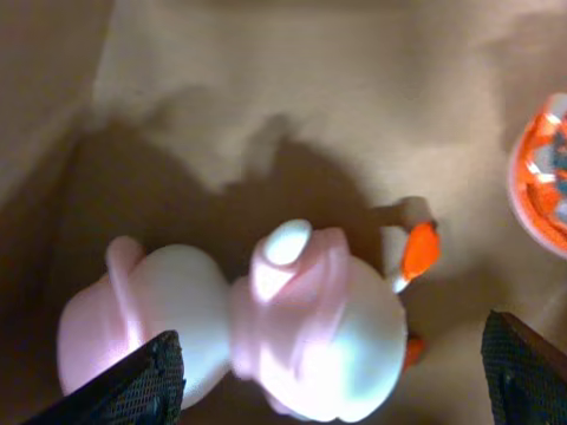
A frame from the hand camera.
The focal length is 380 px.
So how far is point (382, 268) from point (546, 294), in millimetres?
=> 65
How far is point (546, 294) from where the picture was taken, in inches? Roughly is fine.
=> 6
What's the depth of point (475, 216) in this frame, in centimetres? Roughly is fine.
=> 13
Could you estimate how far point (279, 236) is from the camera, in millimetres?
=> 117
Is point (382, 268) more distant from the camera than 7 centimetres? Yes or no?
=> Yes
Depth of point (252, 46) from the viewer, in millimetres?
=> 121
